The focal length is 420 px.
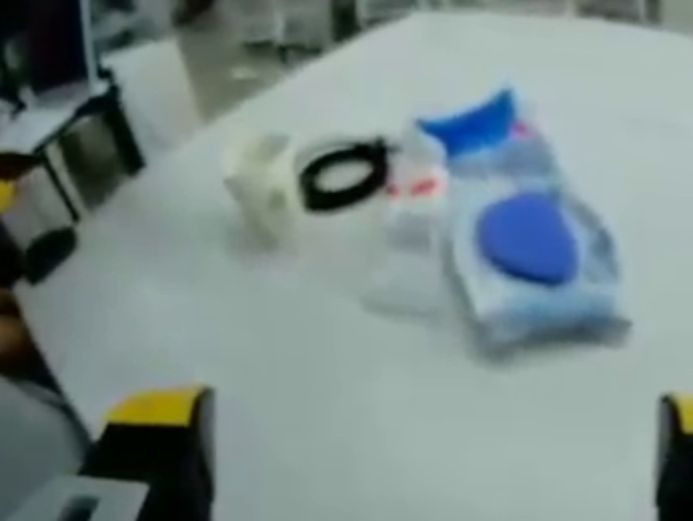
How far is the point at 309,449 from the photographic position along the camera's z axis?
0.811ft

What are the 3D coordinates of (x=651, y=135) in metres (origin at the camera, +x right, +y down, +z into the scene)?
(0.357, -0.143, 0.392)

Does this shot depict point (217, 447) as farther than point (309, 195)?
No

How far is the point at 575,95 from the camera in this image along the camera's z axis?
1.638 ft

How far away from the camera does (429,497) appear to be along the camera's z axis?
0.208m

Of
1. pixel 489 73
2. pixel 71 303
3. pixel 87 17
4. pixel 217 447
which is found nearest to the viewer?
pixel 217 447

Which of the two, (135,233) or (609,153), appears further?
(135,233)

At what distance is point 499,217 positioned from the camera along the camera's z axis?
1.109ft

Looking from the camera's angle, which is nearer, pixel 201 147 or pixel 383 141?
pixel 383 141

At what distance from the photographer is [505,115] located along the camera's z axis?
1.468 ft

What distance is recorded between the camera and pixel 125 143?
756 millimetres

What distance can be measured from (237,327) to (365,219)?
0.511ft

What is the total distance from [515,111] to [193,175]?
433mm

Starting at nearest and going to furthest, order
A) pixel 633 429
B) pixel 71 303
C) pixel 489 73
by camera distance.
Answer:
1. pixel 633 429
2. pixel 71 303
3. pixel 489 73

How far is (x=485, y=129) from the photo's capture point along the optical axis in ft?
1.462

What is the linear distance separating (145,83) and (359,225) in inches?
72.86

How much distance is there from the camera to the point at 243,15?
9.134ft

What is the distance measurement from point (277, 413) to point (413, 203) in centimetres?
18.2

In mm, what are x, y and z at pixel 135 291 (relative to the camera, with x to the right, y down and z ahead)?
(-219, 37, 401)

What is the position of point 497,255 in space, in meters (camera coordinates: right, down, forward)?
(0.114, -0.003, 0.307)

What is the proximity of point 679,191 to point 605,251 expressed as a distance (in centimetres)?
13.7

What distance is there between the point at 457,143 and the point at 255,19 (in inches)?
116.13

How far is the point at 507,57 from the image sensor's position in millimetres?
649
